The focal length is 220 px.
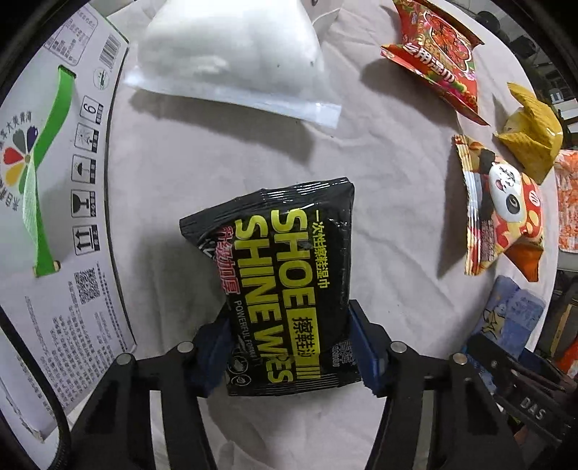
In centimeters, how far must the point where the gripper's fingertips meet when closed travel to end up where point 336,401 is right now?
8.6

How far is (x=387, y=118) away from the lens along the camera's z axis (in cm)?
10.9

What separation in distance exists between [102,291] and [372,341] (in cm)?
14.6

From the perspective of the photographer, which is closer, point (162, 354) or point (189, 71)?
point (189, 71)

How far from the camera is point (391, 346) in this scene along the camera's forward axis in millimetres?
74

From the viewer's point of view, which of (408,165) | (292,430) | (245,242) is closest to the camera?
(245,242)

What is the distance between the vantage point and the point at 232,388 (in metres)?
0.106

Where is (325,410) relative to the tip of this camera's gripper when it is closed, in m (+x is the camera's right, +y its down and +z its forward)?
(0.026, 0.089, 0.001)

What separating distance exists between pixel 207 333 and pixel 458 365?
4.03 inches

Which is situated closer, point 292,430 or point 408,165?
point 408,165

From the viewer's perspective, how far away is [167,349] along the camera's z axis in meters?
0.122

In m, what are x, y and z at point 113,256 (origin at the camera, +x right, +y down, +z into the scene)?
(-0.116, 0.007, 0.112)

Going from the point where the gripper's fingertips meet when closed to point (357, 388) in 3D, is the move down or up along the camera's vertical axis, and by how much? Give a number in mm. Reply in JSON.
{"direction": "down", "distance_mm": 67}

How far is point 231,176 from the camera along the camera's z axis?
0.112 m

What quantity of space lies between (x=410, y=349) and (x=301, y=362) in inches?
2.24

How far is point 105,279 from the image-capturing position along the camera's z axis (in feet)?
0.329

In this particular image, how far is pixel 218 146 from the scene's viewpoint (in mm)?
109

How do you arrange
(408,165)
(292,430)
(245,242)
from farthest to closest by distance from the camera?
(292,430) → (408,165) → (245,242)

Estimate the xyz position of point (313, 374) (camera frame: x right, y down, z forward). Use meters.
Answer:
(0.012, 0.070, 0.107)

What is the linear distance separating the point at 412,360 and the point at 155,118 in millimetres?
182

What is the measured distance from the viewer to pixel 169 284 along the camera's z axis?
117mm

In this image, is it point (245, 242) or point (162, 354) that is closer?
point (245, 242)

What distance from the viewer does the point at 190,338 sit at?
0.121 m

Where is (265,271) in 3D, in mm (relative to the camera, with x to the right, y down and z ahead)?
(-11, 11, 91)

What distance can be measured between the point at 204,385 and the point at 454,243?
0.520 ft

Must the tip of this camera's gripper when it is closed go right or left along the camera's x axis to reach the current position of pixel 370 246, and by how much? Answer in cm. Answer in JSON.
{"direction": "right", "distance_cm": 4.5}

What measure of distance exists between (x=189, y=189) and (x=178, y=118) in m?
0.047
